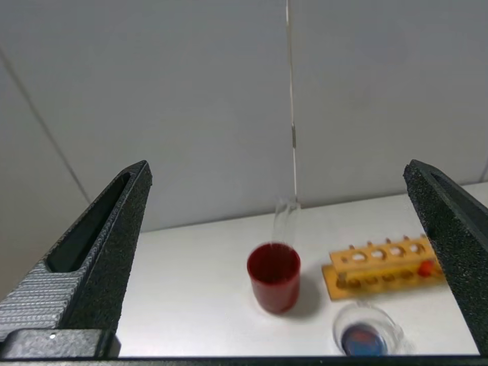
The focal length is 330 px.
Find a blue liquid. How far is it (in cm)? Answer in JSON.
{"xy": [362, 341], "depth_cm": 48.1}
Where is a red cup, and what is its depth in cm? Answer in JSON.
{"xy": [274, 260], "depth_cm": 54.5}
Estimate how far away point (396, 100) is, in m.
0.56
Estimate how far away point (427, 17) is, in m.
0.47
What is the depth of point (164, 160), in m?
0.60
